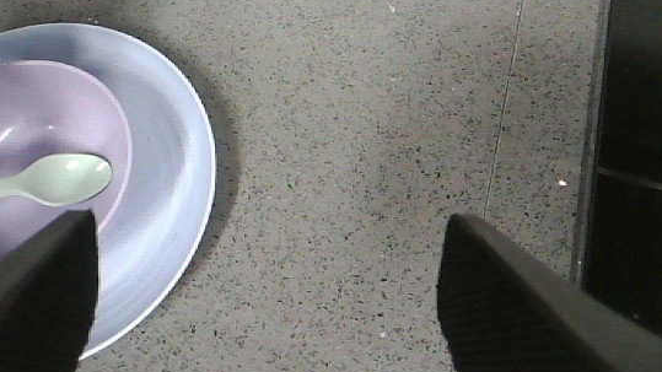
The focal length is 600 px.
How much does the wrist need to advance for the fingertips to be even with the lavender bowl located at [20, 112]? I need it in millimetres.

around 283 millimetres

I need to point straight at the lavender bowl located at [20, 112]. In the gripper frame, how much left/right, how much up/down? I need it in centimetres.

17.1 centimetres to the left; 8.1 centimetres down

